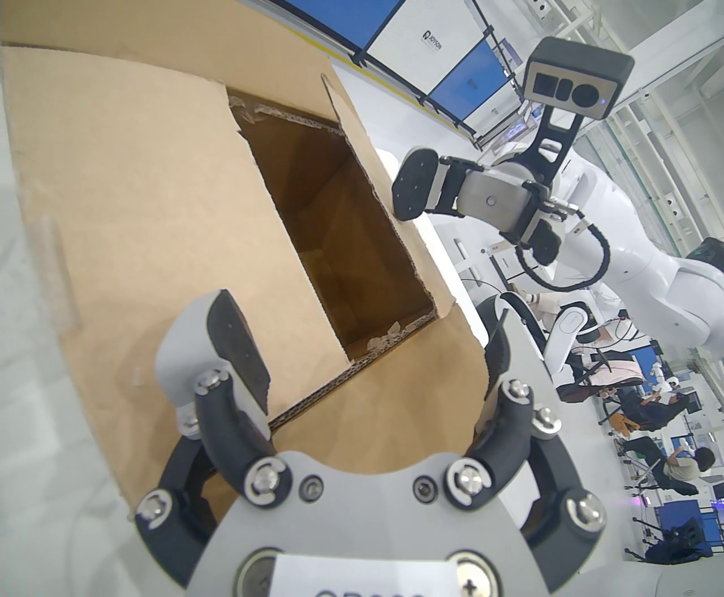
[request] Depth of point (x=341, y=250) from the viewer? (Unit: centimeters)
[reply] ~39.9 centimeters
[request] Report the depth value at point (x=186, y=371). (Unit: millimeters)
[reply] ~78 millimeters
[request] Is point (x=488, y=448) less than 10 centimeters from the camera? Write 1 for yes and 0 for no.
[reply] 1
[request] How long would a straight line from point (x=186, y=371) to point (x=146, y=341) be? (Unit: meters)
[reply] ~0.052 meters
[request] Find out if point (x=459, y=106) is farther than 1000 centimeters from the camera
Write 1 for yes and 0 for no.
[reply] 0
